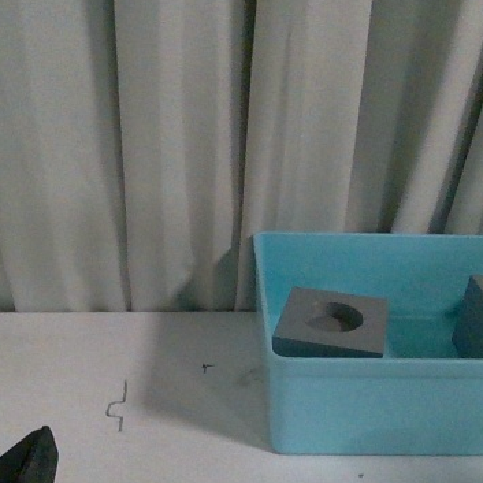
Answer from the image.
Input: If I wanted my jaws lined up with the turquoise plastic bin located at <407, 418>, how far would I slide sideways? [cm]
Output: Lining my fingers up with the turquoise plastic bin located at <407, 418> takes a sideways move of 14.0 centimetres to the right.
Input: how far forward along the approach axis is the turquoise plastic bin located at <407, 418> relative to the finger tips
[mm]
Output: The along-axis distance from the fingertips to the turquoise plastic bin located at <407, 418> works out to 253 millimetres.
